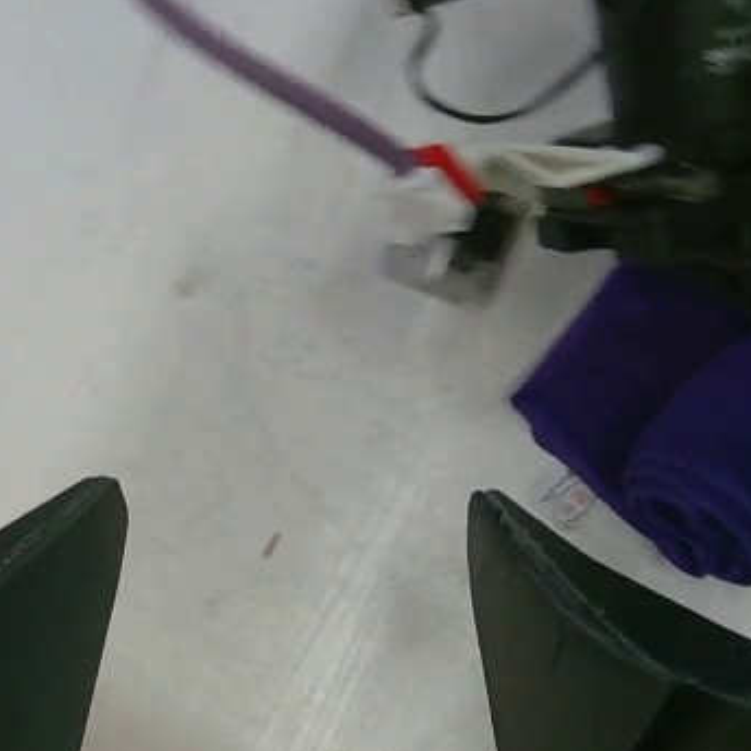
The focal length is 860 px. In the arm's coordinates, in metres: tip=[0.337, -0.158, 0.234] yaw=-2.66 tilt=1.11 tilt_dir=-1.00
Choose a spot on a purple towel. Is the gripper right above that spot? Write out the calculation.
Purple towel: at (721, 431)
Going straight down, the gripper lands at: (416, 560)
Gap right in the picture ≈ 0.113 m
Gap up in the picture ≈ 0.041 m
Picture right, in the arm's axes = (cos(yaw), sin(yaw)) = (cos(-2.66), sin(-2.66)) = (-0.886, -0.463)
Picture up, in the arm's axes = (-sin(yaw), cos(yaw)) = (0.463, -0.886)
Move = gap right * picture right + gap up * picture up = 0.113 * (-0.886, -0.463) + 0.041 * (0.463, -0.886) = (-0.081, -0.089) m
Target = tip + move = (0.337, -0.158) + (-0.081, -0.089) = (0.256, -0.247) m
Distance to move = sqrt((-0.081)^2 + (-0.089)^2) = 0.120 m
Lined up (within 0.02 m)? 0.120 >= 0.02, so no
